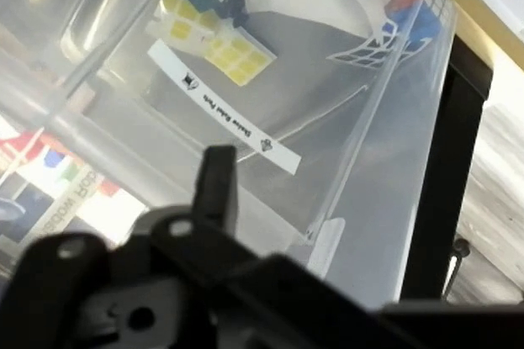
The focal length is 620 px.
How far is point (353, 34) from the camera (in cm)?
41.6
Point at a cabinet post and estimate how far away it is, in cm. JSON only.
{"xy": [452, 165], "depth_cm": 46.1}
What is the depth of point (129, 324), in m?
0.11
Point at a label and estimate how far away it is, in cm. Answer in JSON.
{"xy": [219, 107], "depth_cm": 30.4}
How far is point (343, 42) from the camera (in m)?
0.41
